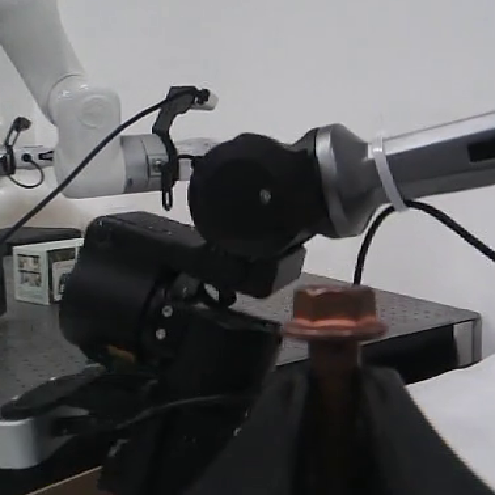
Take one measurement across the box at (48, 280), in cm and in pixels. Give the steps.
Real size ≈ 10.4 cm
Endpoints: (48, 242), (48, 304)
Size in the image = 304 − 242 = 62 px
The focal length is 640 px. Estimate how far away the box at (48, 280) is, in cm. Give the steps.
Distance = focal length × real size / size in the image = 640 × 10.4 / 62 = 107.4 cm
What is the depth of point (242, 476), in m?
0.080
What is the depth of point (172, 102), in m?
0.828
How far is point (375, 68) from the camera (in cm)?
112.2
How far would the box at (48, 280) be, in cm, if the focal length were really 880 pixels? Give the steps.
Distance = focal length × real size / size in the image = 880 × 10.4 / 62 = 147.6 cm
